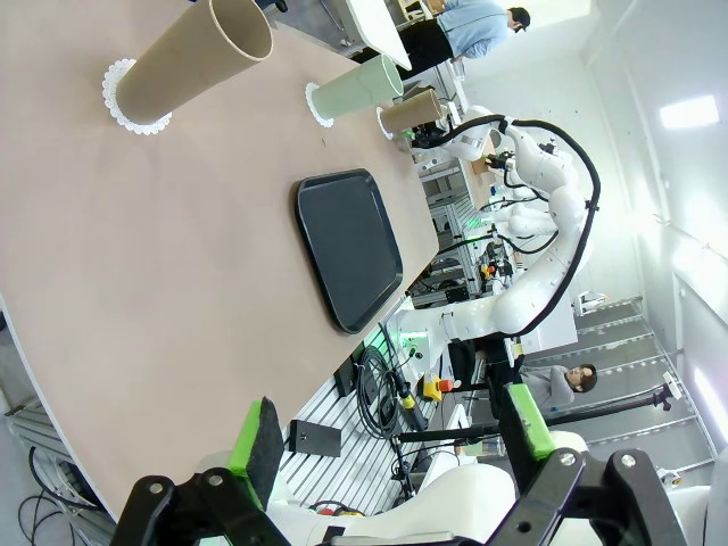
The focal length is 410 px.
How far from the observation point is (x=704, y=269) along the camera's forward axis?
264.5cm

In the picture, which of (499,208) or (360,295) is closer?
(360,295)

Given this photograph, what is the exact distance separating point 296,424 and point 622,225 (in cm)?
518.9

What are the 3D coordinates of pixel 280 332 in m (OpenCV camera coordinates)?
(-0.112, 0.073, 0.519)

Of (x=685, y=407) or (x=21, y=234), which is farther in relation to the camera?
(x=685, y=407)

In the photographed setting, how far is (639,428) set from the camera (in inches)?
129.44

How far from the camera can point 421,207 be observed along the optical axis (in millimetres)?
1207

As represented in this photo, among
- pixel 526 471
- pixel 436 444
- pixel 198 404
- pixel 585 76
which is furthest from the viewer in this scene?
pixel 585 76

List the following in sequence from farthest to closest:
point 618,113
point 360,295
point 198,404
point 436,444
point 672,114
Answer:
point 618,113
point 672,114
point 436,444
point 360,295
point 198,404

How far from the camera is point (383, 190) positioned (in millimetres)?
955

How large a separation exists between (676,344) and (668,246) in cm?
118.7

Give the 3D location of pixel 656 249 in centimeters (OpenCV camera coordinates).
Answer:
(321.6, -29.2, 375.2)

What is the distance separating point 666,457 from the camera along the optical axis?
2904 millimetres

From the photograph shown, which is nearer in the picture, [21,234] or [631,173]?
[21,234]

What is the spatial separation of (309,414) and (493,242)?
226.5cm

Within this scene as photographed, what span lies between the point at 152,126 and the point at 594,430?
14.429ft

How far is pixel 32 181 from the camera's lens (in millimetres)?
252

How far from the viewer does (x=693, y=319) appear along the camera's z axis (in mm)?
3192

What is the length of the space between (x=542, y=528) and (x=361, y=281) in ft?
2.231

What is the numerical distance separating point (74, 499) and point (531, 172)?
1467mm

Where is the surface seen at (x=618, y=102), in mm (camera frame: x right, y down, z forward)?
(2704, -1863, 3559)

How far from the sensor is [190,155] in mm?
432

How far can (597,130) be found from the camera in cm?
429.2
